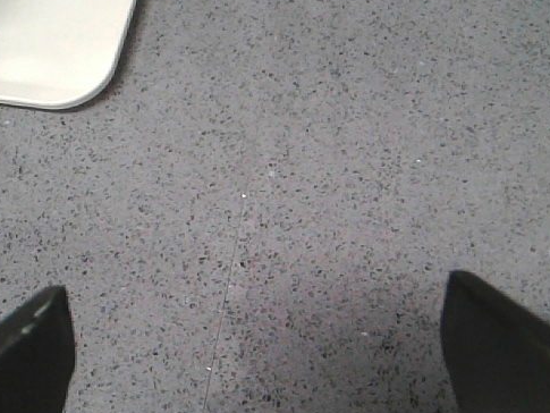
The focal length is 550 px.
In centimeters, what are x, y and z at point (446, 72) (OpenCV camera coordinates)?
(10.4, -8.1, 33.6)

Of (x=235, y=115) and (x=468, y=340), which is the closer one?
(x=468, y=340)

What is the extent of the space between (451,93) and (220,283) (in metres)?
0.17

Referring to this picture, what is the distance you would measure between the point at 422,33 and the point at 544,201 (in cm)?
12.6

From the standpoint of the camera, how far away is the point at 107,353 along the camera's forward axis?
0.932ft

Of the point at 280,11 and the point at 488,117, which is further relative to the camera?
the point at 280,11

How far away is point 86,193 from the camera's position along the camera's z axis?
318 millimetres

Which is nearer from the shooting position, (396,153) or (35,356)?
(35,356)

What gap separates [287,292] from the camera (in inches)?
11.45

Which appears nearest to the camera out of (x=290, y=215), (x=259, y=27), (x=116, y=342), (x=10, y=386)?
(x=10, y=386)

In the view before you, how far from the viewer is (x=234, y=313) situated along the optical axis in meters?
0.29

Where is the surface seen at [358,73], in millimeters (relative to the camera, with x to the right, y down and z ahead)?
(52, -82, 339)

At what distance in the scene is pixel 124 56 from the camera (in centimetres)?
35.4

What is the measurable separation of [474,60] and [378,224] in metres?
0.12

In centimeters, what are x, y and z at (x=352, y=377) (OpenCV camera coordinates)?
(3.7, 8.1, 27.4)

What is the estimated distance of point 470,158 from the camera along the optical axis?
1.028ft

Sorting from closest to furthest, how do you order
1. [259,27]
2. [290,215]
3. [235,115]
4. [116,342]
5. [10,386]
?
[10,386] → [116,342] → [290,215] → [235,115] → [259,27]

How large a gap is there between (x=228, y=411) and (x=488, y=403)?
0.625 feet

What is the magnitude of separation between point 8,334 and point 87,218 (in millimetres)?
228

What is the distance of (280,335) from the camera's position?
28.3cm

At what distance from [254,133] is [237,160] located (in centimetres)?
2.0

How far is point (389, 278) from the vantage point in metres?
0.29

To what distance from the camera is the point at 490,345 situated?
99 millimetres
